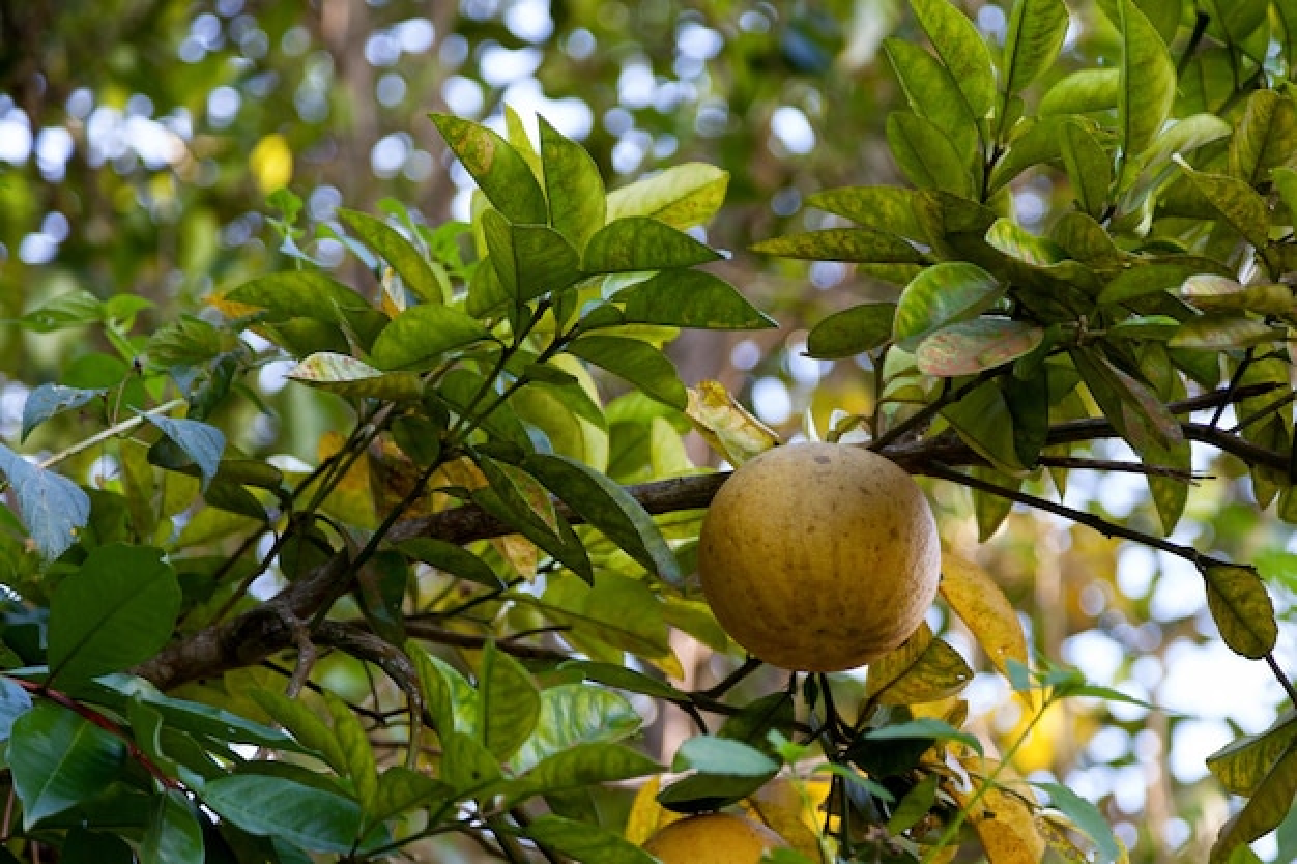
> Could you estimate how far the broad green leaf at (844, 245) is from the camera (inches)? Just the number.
43.0
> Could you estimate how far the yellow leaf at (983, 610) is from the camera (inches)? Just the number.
47.4
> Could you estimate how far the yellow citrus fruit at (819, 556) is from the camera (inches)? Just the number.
40.7
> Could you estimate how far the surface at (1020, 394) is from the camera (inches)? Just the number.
42.4
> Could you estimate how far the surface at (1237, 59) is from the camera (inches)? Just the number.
50.8
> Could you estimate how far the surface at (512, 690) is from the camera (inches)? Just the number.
36.3
